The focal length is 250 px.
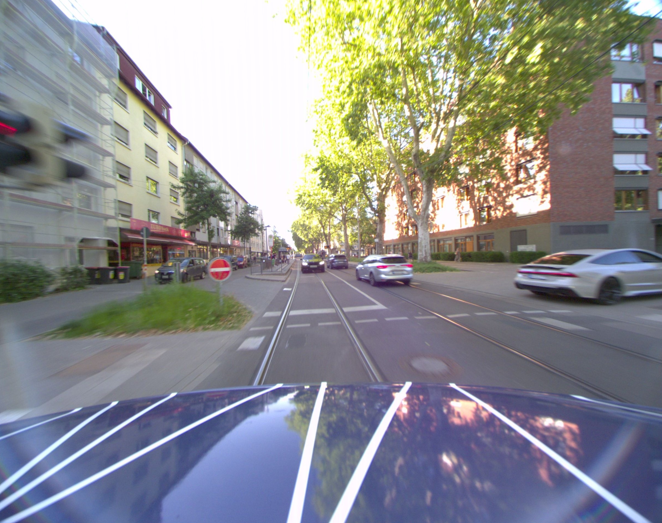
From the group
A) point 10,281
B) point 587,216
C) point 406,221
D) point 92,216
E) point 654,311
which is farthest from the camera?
point 406,221

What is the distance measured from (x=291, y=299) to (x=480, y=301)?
6574 mm

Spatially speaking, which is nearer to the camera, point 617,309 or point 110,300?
point 617,309

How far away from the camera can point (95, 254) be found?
599 inches

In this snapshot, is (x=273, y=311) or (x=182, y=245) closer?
(x=273, y=311)

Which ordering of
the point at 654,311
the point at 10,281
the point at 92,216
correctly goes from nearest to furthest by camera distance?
the point at 654,311 → the point at 10,281 → the point at 92,216

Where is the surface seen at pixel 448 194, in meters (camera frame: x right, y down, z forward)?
(15.80, -9.08, 34.05)

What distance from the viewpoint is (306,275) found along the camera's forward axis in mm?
20420

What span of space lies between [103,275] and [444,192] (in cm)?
3719

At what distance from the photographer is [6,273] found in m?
9.10

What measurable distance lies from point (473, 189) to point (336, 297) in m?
27.3

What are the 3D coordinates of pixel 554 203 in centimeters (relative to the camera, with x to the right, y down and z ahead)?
(1806, -467, 2068)

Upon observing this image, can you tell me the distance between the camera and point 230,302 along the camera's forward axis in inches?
322

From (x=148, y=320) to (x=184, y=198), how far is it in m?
20.9

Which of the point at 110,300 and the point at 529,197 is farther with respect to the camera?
the point at 529,197

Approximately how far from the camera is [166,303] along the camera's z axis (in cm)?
688

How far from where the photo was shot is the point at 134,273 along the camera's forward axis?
57.4 ft

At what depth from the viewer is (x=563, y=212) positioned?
20787 millimetres

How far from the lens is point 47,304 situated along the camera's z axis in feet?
31.0

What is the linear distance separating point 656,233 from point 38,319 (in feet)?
142

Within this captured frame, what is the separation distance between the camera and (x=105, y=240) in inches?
576

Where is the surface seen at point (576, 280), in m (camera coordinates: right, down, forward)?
(6.24, 0.47, 6.57)

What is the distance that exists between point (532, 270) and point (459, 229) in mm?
26814
